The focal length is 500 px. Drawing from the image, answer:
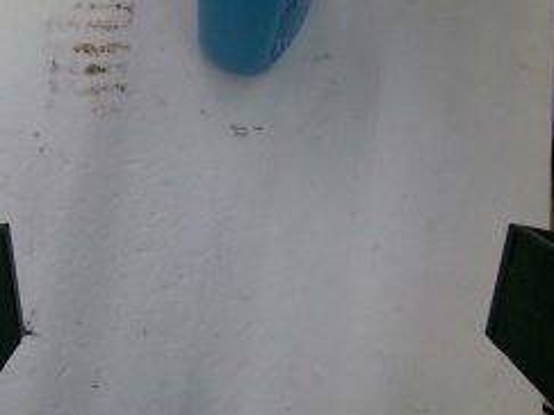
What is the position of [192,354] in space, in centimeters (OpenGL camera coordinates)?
(-4.2, -7.2, -23.5)

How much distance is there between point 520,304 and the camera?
95mm

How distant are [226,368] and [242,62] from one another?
14.9 cm

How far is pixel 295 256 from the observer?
0.25 m

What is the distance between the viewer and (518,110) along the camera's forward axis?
27.8 cm

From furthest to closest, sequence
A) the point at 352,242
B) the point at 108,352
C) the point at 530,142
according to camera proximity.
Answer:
the point at 530,142
the point at 352,242
the point at 108,352

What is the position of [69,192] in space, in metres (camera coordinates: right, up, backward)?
(-0.104, 0.008, -0.237)

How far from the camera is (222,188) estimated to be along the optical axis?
249mm

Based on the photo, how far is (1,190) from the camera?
0.760 feet

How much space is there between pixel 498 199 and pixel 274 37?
0.14 meters

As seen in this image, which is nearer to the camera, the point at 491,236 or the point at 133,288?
the point at 133,288

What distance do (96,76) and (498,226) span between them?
21.9cm

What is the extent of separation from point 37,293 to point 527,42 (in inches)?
11.21

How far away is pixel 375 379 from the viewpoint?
0.25 m

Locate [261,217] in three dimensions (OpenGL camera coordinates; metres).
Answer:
(-0.009, -0.005, -0.250)

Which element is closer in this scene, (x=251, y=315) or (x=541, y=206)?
(x=251, y=315)

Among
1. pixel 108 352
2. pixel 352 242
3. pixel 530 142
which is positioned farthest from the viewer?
pixel 530 142

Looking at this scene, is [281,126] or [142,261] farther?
[281,126]

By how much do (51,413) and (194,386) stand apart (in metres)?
0.07

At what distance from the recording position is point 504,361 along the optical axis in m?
0.26

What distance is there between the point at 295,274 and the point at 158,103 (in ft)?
0.36

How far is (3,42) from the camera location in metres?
0.24

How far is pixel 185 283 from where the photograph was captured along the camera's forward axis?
23.9cm
